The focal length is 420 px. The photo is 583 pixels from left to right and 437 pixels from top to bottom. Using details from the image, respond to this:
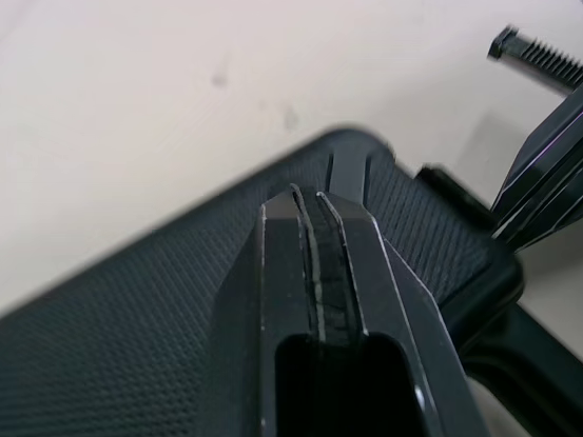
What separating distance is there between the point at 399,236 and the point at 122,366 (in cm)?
7.4

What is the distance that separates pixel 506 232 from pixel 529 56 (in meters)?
0.097

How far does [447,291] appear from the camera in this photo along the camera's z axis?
9.8cm

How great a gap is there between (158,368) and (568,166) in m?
0.146

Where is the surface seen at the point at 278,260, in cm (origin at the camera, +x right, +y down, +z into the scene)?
(-0.2, 0.6, 6.4)

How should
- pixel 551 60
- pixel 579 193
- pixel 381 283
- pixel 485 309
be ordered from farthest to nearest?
1. pixel 551 60
2. pixel 579 193
3. pixel 485 309
4. pixel 381 283

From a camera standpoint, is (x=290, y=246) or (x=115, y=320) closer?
(x=290, y=246)

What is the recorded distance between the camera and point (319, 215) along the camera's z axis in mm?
73

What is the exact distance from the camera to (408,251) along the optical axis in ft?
0.345

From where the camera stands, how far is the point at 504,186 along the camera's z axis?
0.485ft

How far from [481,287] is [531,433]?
1.82 inches

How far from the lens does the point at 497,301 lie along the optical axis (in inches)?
3.90

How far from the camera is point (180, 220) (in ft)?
0.380

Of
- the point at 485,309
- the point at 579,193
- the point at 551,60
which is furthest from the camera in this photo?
the point at 551,60

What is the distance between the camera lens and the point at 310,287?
6.0cm

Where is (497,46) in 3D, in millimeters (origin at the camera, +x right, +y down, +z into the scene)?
(98, -82, 194)

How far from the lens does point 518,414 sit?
0.362 ft

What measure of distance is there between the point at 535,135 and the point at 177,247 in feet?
0.459

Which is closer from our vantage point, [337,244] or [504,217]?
[337,244]

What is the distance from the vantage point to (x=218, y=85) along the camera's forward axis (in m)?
0.257

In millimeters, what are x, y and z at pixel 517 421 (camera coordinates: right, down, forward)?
(63, 57, 115)

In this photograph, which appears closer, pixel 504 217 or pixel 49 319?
pixel 49 319
